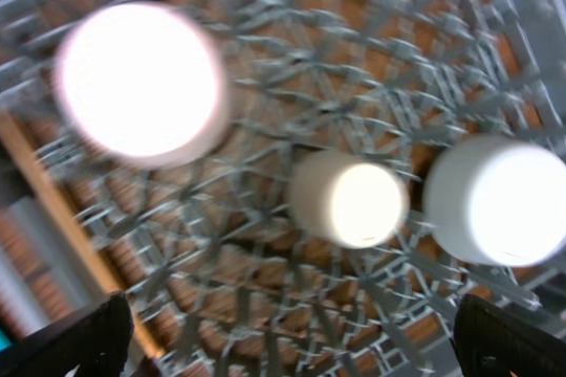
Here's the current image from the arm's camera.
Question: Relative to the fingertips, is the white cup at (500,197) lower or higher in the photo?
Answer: Higher

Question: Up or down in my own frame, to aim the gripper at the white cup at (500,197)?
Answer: Down

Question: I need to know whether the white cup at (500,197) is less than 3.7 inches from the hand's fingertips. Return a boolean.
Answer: False

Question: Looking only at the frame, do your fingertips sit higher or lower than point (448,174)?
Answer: Lower

